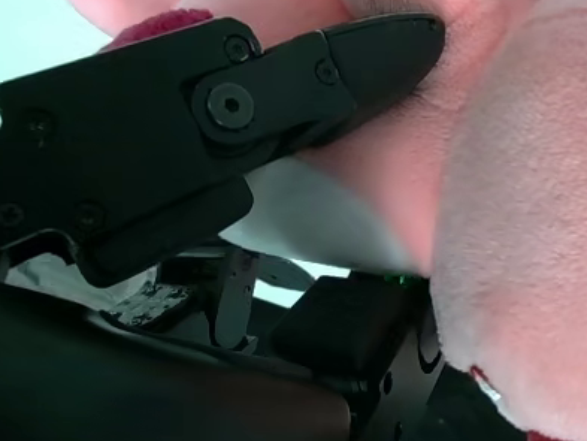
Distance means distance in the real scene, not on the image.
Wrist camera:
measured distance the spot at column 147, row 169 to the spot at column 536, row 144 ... 5.9 centimetres
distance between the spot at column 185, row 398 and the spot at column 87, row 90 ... 3.9 centimetres
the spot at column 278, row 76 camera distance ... 8.4 centimetres
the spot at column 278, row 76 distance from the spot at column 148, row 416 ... 4.7 centimetres
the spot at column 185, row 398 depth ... 6.8 centimetres
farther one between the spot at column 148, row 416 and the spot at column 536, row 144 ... the spot at column 536, row 144
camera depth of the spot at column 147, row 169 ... 7.9 centimetres
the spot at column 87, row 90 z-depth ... 7.5 centimetres
